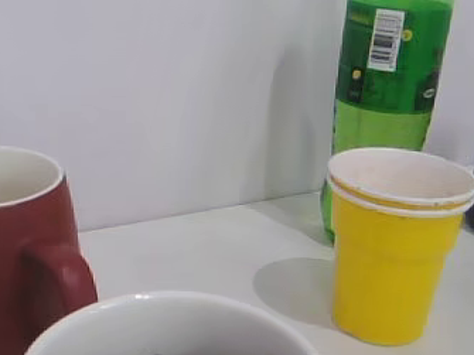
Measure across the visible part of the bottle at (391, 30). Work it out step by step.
Real size ~ 5.7 cm
Edge pixels: (344, 24), (446, 38)
Size in pixels = sqrt((446 - 344)**2 + (38 - 24)**2) = 103 px
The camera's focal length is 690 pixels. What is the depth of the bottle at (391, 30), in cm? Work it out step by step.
Depth = focal length * real size / size in pixels = 690 * 5.7 / 103 = 38.2 cm
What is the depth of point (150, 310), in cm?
21.7
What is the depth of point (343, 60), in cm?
41.1
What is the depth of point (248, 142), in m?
0.485
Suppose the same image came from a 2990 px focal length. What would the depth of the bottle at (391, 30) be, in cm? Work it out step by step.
Depth = focal length * real size / size in pixels = 2990 * 5.7 / 103 = 165.5 cm
